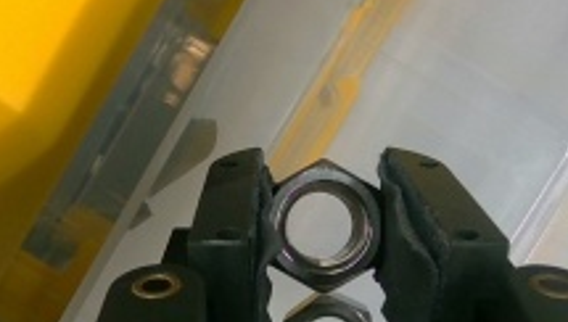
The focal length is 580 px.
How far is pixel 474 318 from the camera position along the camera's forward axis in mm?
80

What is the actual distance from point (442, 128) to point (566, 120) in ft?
0.244

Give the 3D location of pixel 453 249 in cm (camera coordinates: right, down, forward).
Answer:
(2.3, 1.2, 7.8)

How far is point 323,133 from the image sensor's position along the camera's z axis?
347 millimetres

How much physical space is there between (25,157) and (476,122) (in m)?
0.330

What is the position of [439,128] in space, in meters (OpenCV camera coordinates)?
(0.096, -0.020, 0.357)

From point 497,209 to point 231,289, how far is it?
0.302 m

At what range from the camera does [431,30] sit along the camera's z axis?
36.2cm

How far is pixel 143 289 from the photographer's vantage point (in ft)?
0.251

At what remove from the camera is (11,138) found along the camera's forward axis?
60mm

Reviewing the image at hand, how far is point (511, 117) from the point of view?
354mm

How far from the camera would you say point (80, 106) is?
0.213 ft

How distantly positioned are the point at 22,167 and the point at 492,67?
0.340 m

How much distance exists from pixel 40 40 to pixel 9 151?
12 millimetres

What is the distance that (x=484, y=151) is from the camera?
0.354 m

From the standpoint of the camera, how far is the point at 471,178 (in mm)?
354

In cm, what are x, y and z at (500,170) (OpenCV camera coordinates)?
(13.3, 0.6, 35.2)
